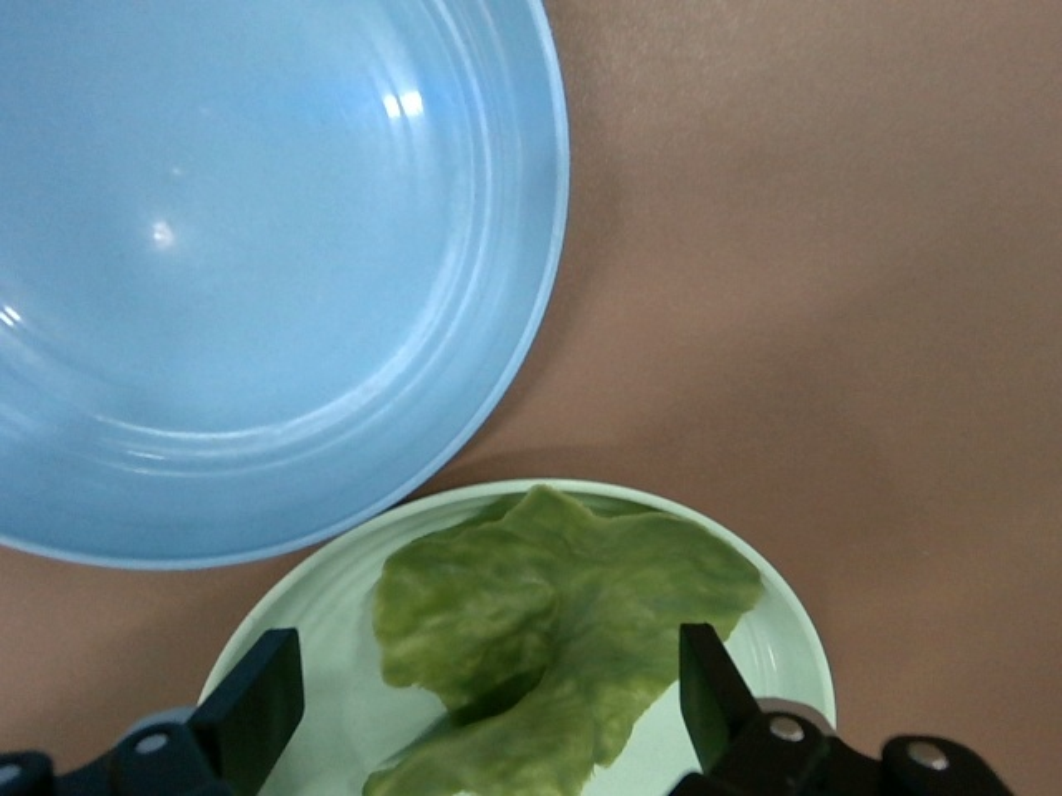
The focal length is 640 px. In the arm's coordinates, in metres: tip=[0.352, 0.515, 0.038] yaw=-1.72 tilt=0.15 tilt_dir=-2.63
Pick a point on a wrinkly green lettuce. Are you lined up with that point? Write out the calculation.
Wrinkly green lettuce: at (540, 614)
Spot straight below the gripper: (488, 574)
Error right in the image ≈ 0.015 m
Error up in the image ≈ -0.015 m
Image right, in the arm's axes = (cos(yaw), sin(yaw)) = (cos(-1.72), sin(-1.72)) = (-0.149, -0.989)
Image up, in the arm's axes = (-sin(yaw), cos(yaw)) = (0.989, -0.149)
Move = error right × image right + error up × image up = 0.015 × (-0.149, -0.989) + (-0.015) × (0.989, -0.149) = (-0.017, -0.013) m
Goal = tip + move = (0.352, 0.515) + (-0.017, -0.013) = (0.335, 0.502) m
Distance to move = √((-0.017)² + (-0.013)²) = 0.021 m
Lined up (within 0.02 m)? 0.021 ≥ 0.02, so no
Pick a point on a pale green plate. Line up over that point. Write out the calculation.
Pale green plate: at (359, 720)
Spot straight below the gripper: (488, 574)
Error right in the image ≈ -0.043 m
Error up in the image ≈ -0.051 m
Image right, in the arm's axes = (cos(yaw), sin(yaw)) = (cos(-1.72), sin(-1.72)) = (-0.149, -0.989)
Image up, in the arm's axes = (-sin(yaw), cos(yaw)) = (0.989, -0.149)
Move = error right × image right + error up × image up = -0.043 × (-0.149, -0.989) + (-0.051) × (0.989, -0.149) = (-0.044, 0.050) m
Goal = tip + move = (0.352, 0.515) + (-0.044, 0.050) = (0.308, 0.565) m
Distance to move = √((-0.044)² + 0.050²) = 0.067 m
Already lined up (within 0.02 m)? 0.067 ≥ 0.02, so no
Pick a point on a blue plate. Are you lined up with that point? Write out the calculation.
Blue plate: at (282, 211)
Spot straight below the gripper: (488, 574)
Error right in the image ≈ -0.052 m
Error up in the image ≈ 0.106 m
Image right, in the arm's axes = (cos(yaw), sin(yaw)) = (cos(-1.72), sin(-1.72)) = (-0.149, -0.989)
Image up, in the arm's axes = (-sin(yaw), cos(yaw)) = (0.989, -0.149)
Move = error right × image right + error up × image up = -0.052 × (-0.149, -0.989) + 0.106 × (0.989, -0.149) = (0.113, 0.036) m
Goal = tip + move = (0.352, 0.515) + (0.113, 0.036) = (0.465, 0.551) m
Distance to move = √(0.113² + 0.036²) = 0.119 m
Lined up (within 0.02 m)? 0.119 ≥ 0.02, so no
